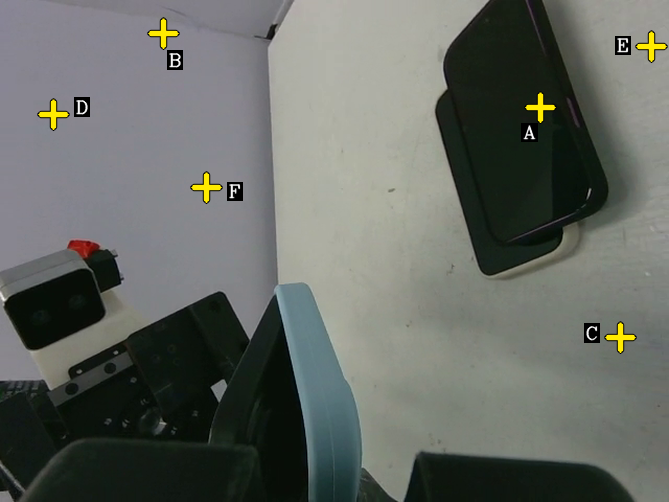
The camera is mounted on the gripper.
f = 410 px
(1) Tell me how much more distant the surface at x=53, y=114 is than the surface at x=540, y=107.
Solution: 40.1 cm
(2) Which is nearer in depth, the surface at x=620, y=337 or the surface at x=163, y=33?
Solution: the surface at x=620, y=337
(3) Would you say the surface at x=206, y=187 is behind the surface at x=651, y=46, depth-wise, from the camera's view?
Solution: yep
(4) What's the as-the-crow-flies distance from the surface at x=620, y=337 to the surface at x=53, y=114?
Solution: 74.7 cm
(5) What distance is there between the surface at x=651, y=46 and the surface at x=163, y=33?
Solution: 69.3 cm
